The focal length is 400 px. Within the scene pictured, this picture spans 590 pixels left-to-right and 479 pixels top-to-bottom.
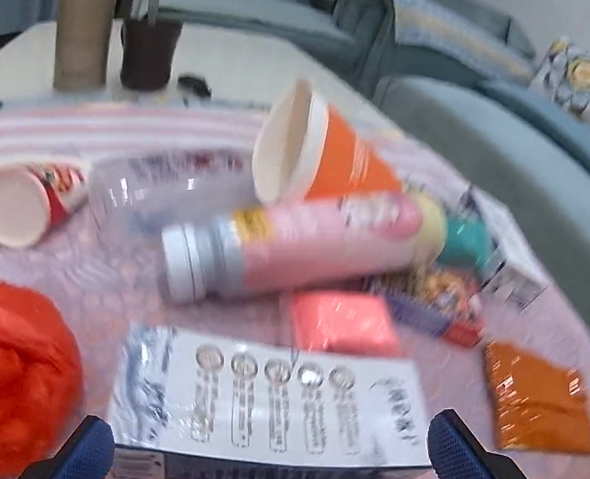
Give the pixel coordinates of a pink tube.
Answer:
(299, 248)

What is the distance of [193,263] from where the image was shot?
194mm

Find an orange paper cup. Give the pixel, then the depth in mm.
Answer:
(325,152), 246 mm

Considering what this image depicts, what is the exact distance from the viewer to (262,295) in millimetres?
235

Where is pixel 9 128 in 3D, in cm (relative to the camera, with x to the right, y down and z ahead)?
(-28.0, -12.6, 31.4)

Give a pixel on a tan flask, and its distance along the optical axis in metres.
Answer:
(82,19), 0.356 metres

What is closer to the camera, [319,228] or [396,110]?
[319,228]

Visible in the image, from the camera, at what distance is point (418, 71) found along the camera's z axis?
114.3cm

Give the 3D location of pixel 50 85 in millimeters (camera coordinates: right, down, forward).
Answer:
(-311, -218, 425)

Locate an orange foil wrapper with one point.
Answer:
(540, 400)

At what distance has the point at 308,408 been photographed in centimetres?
14.7

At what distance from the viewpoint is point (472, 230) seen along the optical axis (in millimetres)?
305

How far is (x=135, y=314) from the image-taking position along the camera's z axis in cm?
19.7

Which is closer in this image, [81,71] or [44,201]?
[44,201]

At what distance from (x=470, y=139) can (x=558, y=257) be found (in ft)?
1.15

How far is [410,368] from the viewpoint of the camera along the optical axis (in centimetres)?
17.7

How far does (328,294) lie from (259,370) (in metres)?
0.08

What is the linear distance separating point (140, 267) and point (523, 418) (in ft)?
0.85

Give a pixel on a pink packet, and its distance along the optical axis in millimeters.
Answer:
[344,320], 212 millimeters

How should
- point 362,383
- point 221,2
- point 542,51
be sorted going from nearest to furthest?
point 362,383 → point 221,2 → point 542,51

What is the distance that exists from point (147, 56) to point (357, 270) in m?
0.39

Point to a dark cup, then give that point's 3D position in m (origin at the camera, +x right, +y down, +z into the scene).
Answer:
[150,52], at (-0.171, -0.239, 0.433)

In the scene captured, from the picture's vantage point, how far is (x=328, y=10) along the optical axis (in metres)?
1.57
